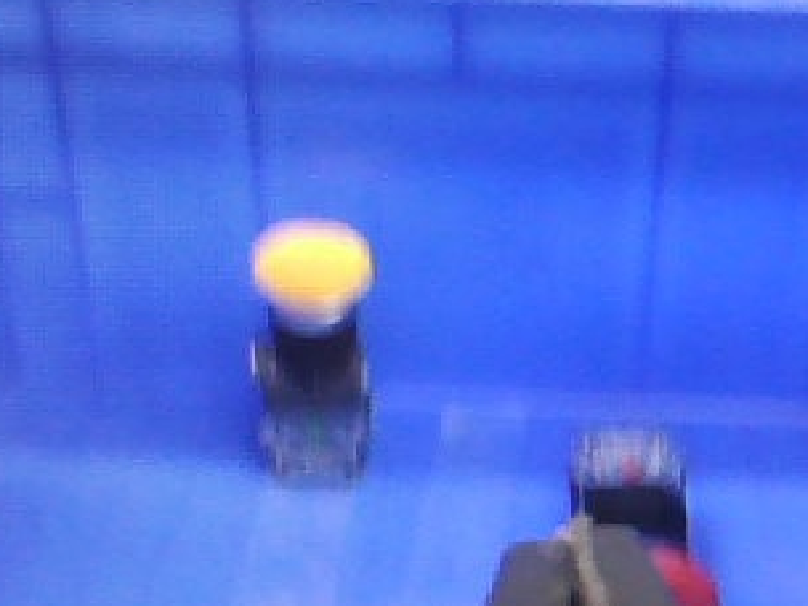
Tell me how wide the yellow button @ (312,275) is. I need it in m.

0.04 metres

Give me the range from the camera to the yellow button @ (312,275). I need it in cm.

42 centimetres

